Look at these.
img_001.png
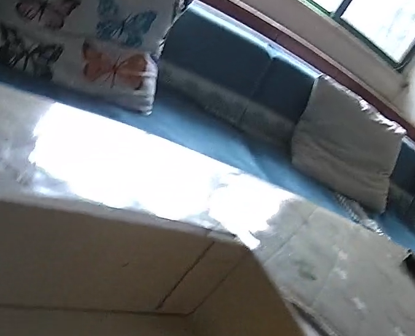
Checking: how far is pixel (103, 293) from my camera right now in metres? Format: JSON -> {"answer_m": 0.23}
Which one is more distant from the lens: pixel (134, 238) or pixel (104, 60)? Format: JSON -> {"answer": "pixel (104, 60)"}
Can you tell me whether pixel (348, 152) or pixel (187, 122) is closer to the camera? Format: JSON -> {"answer": "pixel (187, 122)"}
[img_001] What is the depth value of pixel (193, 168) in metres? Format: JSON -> {"answer_m": 0.49}
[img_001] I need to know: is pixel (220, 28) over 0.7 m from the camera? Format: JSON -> {"answer": true}
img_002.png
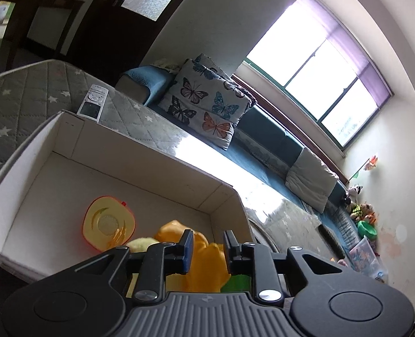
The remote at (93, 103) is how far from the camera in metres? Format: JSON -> {"answer_m": 0.35}
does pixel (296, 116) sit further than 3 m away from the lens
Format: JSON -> {"answer": false}
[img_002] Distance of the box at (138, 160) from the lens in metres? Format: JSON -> {"answer_m": 0.26}
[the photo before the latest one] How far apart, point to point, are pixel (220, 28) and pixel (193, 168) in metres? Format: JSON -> {"answer_m": 1.40}
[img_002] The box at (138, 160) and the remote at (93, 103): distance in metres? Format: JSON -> {"answer_m": 0.20}
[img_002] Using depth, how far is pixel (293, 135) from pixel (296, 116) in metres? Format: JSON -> {"answer_m": 0.56}
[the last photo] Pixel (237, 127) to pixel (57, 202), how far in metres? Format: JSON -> {"answer_m": 1.73}
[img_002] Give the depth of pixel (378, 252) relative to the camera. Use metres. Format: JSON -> {"answer_m": 1.50}
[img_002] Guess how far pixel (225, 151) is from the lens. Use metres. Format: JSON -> {"answer_m": 1.55}
